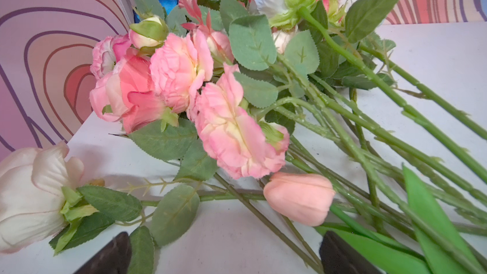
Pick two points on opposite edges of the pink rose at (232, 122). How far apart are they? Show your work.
Actual size ~ 6.8 cm
Endpoints: (204, 86), (270, 172)
Apparent size = sqrt((270 - 204)**2 + (172 - 86)**2) = 108 px
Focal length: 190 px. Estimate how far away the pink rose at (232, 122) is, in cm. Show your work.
Depth = focal length * actual size / apparent size = 190 * 6.8 / 108 = 12.0 cm
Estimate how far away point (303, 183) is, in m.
0.134
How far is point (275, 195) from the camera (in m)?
0.137
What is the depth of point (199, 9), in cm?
16.8
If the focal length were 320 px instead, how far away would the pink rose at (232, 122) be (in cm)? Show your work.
Depth = focal length * actual size / apparent size = 320 * 6.8 / 108 = 20.1 cm
